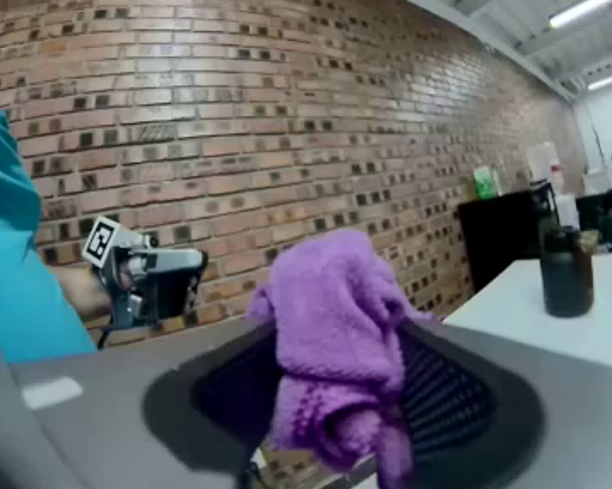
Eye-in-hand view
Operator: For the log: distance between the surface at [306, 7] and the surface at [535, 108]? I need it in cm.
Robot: It's about 304 centimeters.
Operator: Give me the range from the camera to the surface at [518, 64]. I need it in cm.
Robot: I'd say 201 centimeters.
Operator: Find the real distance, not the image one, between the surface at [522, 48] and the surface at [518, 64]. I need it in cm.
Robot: About 69 centimeters apart.
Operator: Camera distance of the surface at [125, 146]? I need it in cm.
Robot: Close to 65 centimeters.
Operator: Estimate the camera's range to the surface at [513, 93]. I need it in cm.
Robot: Its depth is about 178 centimeters.
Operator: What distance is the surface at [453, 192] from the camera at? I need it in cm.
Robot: The surface at [453, 192] sits about 122 centimeters away.
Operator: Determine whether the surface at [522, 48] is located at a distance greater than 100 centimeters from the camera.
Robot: Yes.
